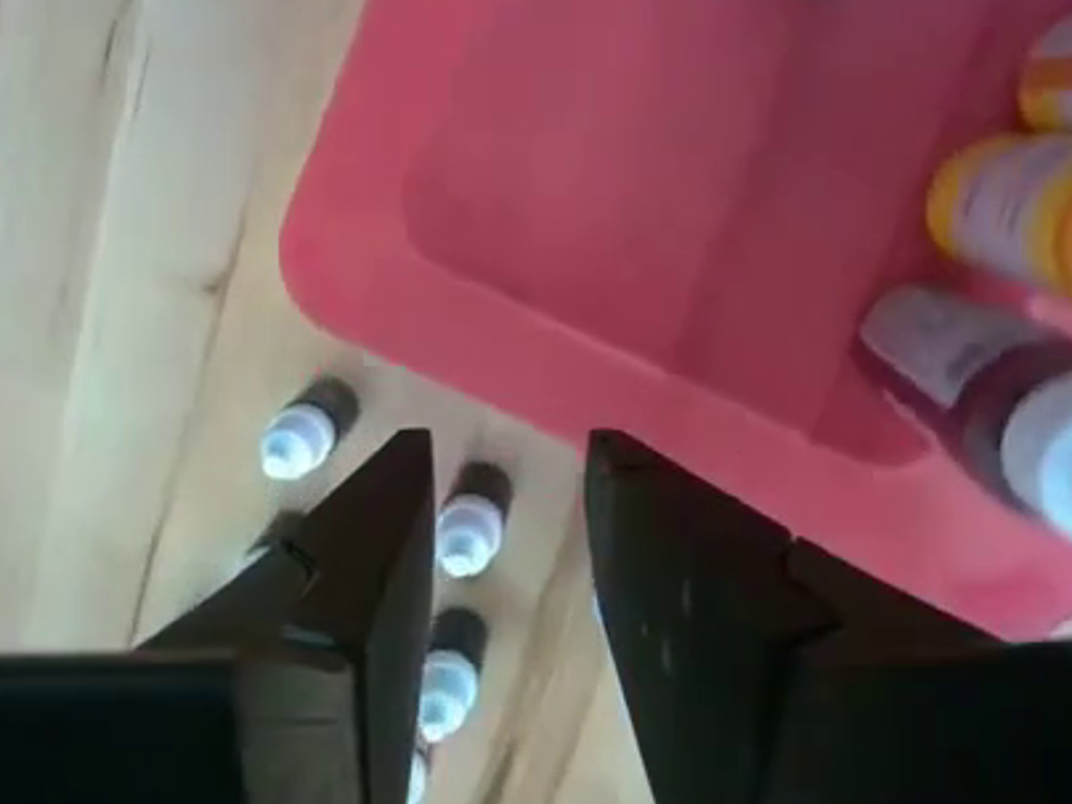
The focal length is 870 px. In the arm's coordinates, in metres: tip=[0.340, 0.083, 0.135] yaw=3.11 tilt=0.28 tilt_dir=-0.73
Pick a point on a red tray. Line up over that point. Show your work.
Red tray: at (646, 123)
Where the gripper would land: (590, 308)
Offset right in the picture ≈ 0.013 m
Offset up in the picture ≈ 0.051 m
Picture right, in the arm's axes = (cos(yaw), sin(yaw)) = (cos(3.11), sin(3.11)) = (-1.000, 0.032)
Picture up, in the arm's axes = (-sin(yaw), cos(yaw)) = (-0.032, -1.000)
Move = offset right · picture right + offset up · picture up = 0.013 · (-1.000, 0.032) + 0.051 · (-0.032, -1.000) = (-0.015, -0.051) m
New position = tip + move = (0.340, 0.083) + (-0.015, -0.051) = (0.325, 0.032) m
Distance to move = √((-0.015)² + (-0.051)²) = 0.053 m
Lined up to begin with (within 0.02 m)? 0.053 ≥ 0.02, so no
